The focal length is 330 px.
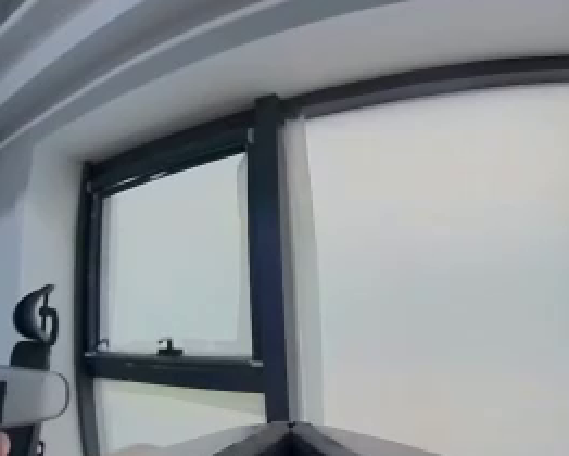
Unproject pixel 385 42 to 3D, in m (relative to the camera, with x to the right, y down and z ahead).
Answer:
(0.272, -0.515, 0.830)

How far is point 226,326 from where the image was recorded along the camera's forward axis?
1056 mm

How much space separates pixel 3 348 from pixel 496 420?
174.2 cm

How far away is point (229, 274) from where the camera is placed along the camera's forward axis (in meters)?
1.089

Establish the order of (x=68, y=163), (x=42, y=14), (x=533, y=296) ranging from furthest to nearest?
(x=68, y=163) → (x=42, y=14) → (x=533, y=296)

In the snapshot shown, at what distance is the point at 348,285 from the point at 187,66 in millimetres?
796

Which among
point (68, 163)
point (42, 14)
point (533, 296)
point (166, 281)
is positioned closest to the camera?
point (533, 296)

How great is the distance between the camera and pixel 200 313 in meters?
1.106

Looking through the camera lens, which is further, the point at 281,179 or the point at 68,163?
the point at 68,163

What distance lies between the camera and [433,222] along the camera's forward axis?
884 millimetres

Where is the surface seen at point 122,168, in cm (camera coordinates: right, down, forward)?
(-68.5, -26.4, 131.8)

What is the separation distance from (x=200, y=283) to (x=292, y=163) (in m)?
0.518

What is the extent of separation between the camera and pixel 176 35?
3.160 feet

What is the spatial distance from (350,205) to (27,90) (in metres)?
1.415

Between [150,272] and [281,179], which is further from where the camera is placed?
[150,272]

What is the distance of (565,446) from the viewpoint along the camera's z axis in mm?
602

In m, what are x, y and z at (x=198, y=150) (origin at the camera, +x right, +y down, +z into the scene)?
(-0.311, -0.284, 1.173)

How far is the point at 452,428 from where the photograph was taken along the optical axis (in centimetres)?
73.6

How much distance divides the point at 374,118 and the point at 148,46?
0.782 m

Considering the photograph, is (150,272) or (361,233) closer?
(361,233)

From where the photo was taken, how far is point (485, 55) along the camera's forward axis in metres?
0.844

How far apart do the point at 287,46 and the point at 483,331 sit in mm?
932

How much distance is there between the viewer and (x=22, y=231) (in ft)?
3.560
